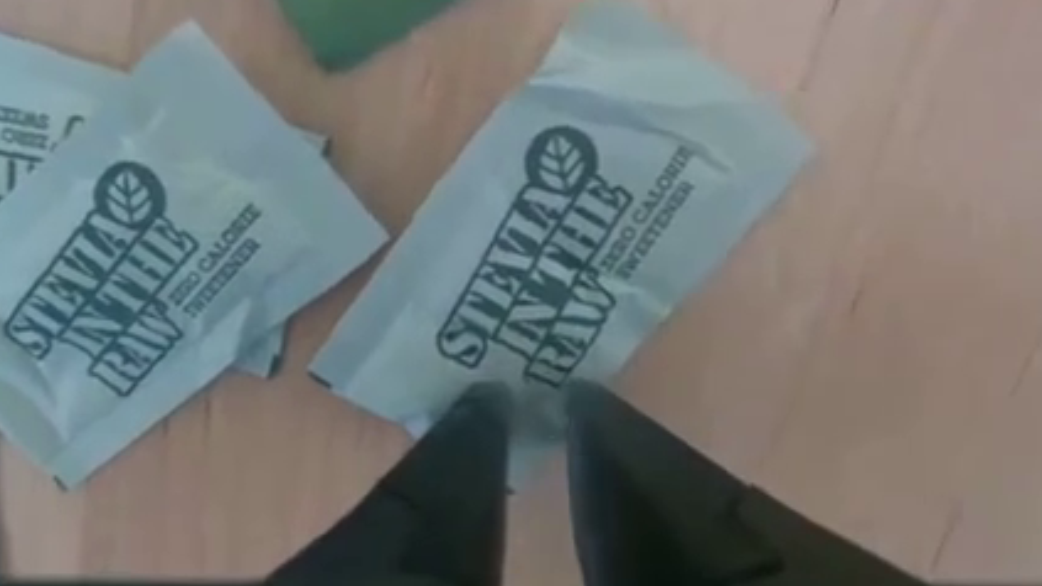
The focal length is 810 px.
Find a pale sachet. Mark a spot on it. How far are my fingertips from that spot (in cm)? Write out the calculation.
Where the fingertips would meet: at (525, 446), depth ≈ 10.9 cm
Pale sachet: at (185, 225), depth ≈ 10.5 cm
Forward = object depth − fingertip depth = 10.5 − 10.9 = -0.4 cm
Right of the fingertips ≈ -4.4 cm
Down from the fingertips ≈ -2.9 cm
Total distance = √(forward² + right² + down²) = √((-0.4)² + (-4.4)² + (-2.9)²) = 5.3 cm
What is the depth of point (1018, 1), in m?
0.095
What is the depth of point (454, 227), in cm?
10.5
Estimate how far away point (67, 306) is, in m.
0.109
